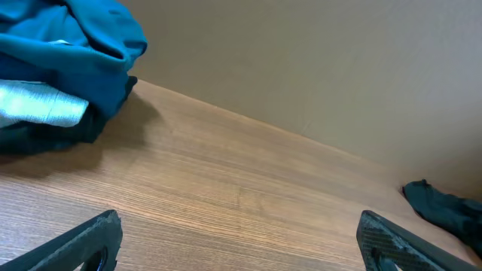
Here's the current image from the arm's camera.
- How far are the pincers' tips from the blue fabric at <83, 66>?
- 288 millimeters.
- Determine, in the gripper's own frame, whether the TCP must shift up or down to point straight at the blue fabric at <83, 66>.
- Up.
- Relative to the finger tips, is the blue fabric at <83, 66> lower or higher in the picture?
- Higher.
